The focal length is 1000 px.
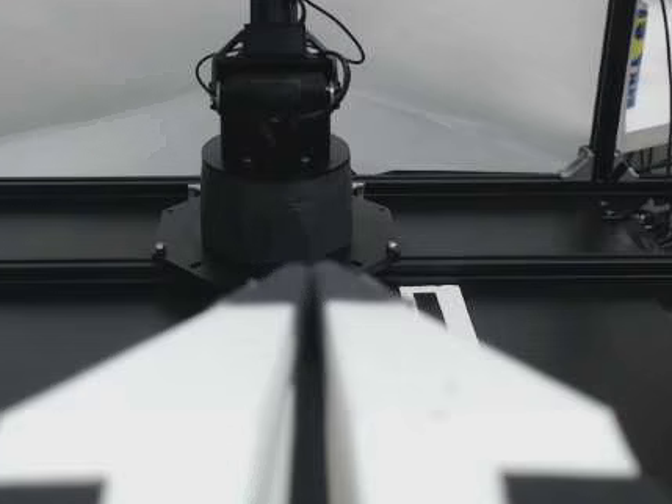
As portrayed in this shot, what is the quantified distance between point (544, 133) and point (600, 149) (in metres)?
0.059

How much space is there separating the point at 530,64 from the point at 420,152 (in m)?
0.141

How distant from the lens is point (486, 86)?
3.207 ft

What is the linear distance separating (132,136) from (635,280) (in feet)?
1.725

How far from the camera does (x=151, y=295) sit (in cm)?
71.0

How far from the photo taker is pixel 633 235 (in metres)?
0.818

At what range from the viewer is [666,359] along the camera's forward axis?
647 millimetres

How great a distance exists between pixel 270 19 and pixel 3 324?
0.901 feet

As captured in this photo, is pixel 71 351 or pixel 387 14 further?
pixel 387 14

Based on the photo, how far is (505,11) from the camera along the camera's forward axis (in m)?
0.939

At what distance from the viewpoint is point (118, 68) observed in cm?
98.3

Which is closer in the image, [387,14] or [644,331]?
[644,331]

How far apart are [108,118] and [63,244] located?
0.795ft

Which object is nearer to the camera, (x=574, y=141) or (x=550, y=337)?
(x=550, y=337)

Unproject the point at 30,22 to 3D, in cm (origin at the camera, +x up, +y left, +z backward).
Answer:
(21.9, 29.1, -94.1)

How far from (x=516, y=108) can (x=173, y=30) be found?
345 mm

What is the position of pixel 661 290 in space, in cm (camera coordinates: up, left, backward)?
(-2.7, -23.3, -72.4)

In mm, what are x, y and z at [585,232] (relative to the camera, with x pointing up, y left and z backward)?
(16, -203, -822)

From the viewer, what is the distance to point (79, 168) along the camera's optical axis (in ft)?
3.309

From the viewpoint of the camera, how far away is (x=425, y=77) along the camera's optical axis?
988mm

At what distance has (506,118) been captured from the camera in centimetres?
98.5
